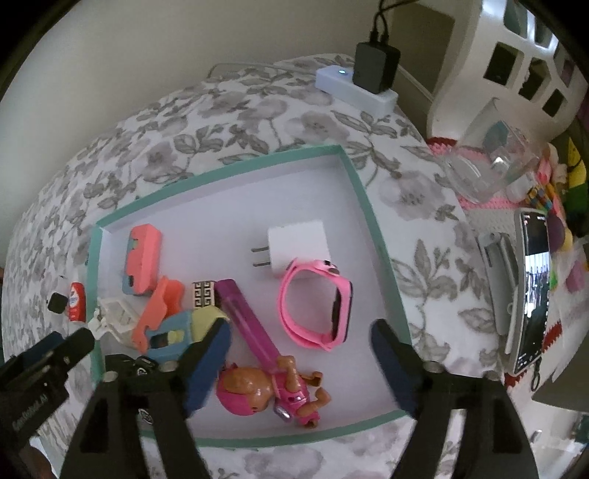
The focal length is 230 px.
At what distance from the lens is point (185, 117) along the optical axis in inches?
10.56

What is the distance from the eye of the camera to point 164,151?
24.7cm

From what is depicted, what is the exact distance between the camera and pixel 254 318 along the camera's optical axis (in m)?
0.167

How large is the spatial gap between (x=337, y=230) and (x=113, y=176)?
34.6 centimetres

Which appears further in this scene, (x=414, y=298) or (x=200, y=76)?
(x=200, y=76)

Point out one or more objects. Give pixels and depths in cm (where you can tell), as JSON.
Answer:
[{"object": "clear plastic container", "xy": [486, 169]}, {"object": "doll", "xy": [265, 394], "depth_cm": 13.1}, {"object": "stand", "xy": [500, 285]}, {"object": "white charger plug", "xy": [295, 245], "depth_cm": 16.3}, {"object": "pink watch", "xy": [317, 306], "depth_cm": 17.7}, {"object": "shallow teal-rimmed tray", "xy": [363, 200], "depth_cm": 17.9}]

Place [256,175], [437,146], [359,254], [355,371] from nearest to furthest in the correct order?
[355,371] < [359,254] < [256,175] < [437,146]

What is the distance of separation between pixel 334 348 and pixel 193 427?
0.496ft

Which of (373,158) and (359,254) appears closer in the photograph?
(359,254)

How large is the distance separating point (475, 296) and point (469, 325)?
0.029m

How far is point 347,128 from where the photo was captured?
0.236 meters

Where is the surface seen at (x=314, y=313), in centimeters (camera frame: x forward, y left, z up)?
(17.5, -1.3, -4.2)

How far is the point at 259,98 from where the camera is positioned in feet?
0.870

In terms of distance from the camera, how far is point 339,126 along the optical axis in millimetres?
237

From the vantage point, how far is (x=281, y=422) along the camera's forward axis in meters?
0.150

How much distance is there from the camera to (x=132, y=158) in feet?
0.831

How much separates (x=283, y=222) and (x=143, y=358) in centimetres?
17.1

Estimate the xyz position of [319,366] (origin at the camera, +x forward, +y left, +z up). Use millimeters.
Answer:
(162, -17, -83)
